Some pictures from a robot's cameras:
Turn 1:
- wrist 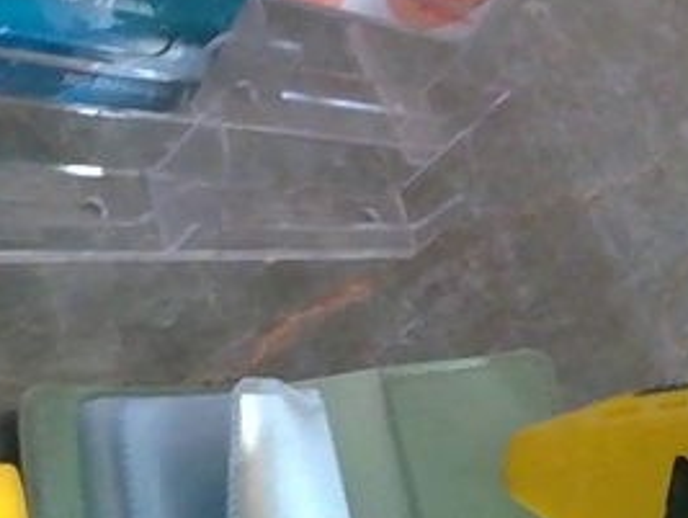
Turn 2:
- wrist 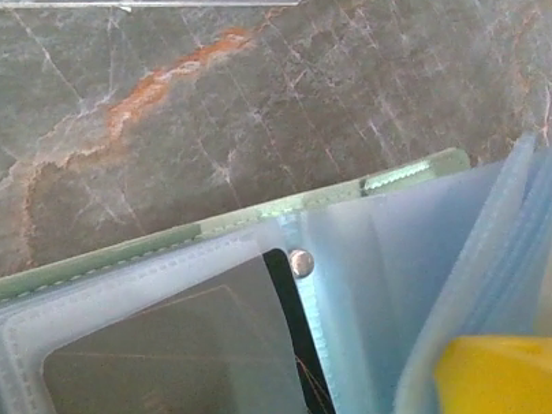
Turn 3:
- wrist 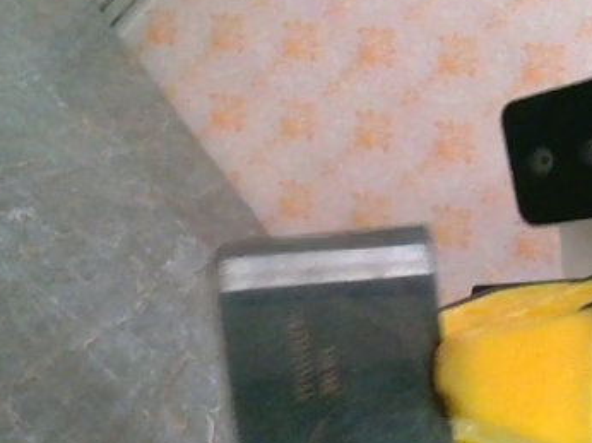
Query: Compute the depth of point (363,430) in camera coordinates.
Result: 11.9 centimeters
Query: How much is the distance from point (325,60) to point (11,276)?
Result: 50.2 centimeters
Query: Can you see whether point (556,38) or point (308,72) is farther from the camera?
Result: point (308,72)
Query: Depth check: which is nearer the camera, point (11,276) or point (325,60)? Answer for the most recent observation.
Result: point (11,276)
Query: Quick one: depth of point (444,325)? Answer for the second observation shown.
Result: 11.0 centimeters
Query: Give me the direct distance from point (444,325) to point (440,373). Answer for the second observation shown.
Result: 1.1 centimeters
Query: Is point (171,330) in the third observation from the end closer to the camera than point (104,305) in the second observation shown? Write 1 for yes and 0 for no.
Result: 0
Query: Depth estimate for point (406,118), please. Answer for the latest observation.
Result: 76.4 centimeters
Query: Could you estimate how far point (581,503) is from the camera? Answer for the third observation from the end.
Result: 24.7 centimeters
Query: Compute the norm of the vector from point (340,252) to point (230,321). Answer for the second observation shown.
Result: 3.6 centimeters
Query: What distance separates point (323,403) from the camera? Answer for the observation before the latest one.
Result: 10.8 centimeters
